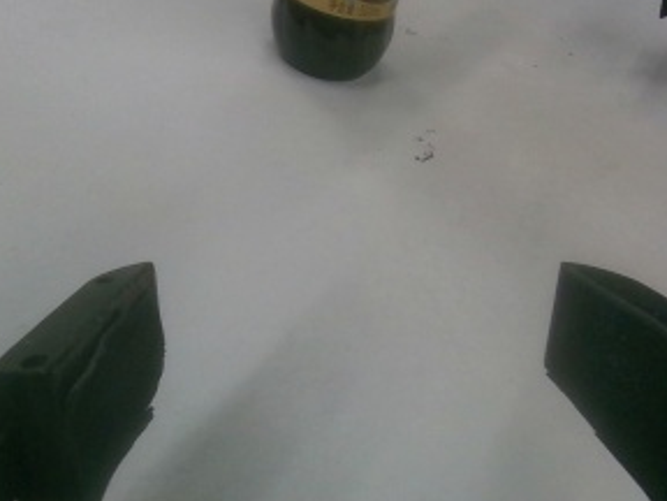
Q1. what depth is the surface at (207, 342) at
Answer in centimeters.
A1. 16cm

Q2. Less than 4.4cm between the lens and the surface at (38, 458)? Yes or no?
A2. No

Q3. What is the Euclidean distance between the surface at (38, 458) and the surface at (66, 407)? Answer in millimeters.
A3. 8mm

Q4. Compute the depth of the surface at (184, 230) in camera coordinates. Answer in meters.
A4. 0.19m

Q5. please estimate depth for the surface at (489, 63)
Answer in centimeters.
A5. 33cm

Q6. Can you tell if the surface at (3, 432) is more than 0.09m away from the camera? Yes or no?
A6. No

